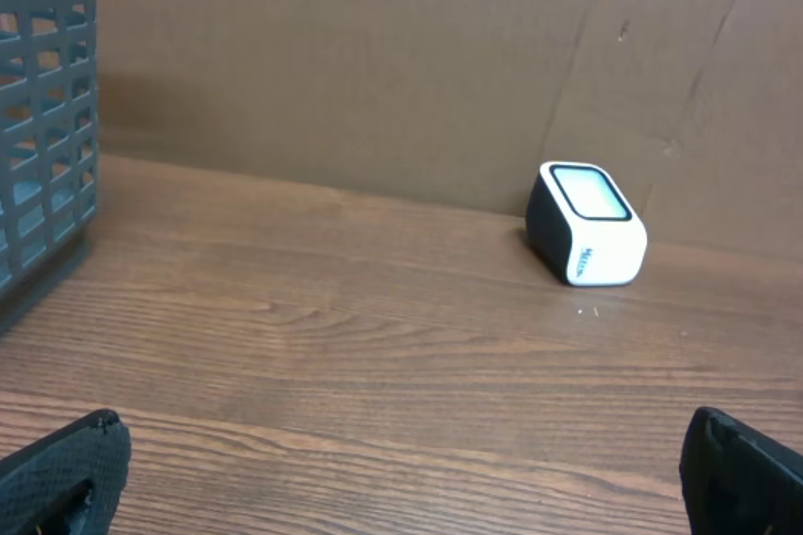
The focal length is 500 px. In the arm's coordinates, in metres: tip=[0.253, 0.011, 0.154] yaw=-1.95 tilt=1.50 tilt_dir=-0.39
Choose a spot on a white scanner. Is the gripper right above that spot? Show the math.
White scanner: pixel (591, 230)
Going straight down, the gripper lands: below the image
Error right in the image ~ 0.212 m
Error up in the image ~ 0.362 m
Image right, in the arm's axes = (cos(yaw), sin(yaw)) = (cos(-1.95), sin(-1.95)) = (-0.370, -0.929)
Image up, in the arm's axes = (-sin(yaw), cos(yaw)) = (0.929, -0.370)
Move = error right * image right + error up * image up = 0.212 * (-0.370, -0.929) + 0.362 * (0.929, -0.370) = (0.258, -0.331) m
Target = tip + move = (0.253, 0.011) + (0.258, -0.331) = (0.511, -0.320) m
Distance to move = sqrt(0.258**2 + (-0.331)**2) = 0.420 m
Lined up (within 0.02 m)? 0.420 >= 0.02, so no
